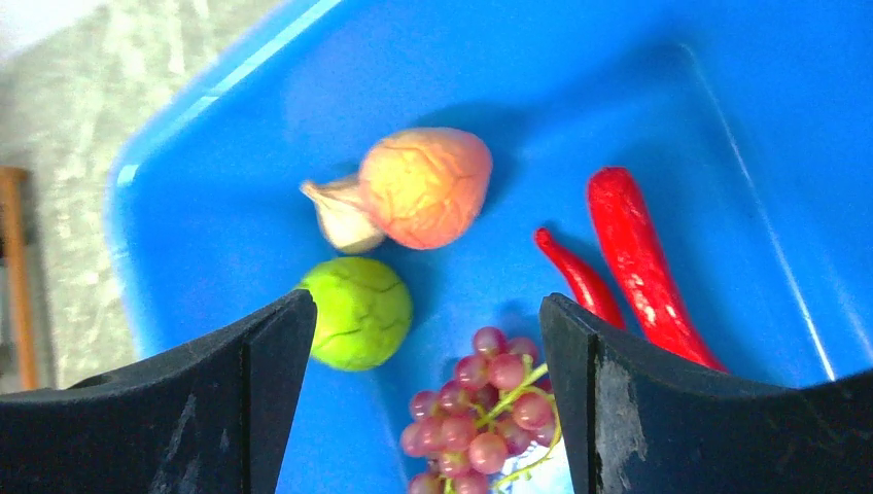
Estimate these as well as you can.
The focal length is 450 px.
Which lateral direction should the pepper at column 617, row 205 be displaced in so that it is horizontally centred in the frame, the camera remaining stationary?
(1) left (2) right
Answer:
1
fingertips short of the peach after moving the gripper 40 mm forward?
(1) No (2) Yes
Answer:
2
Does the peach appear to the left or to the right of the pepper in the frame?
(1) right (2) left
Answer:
2
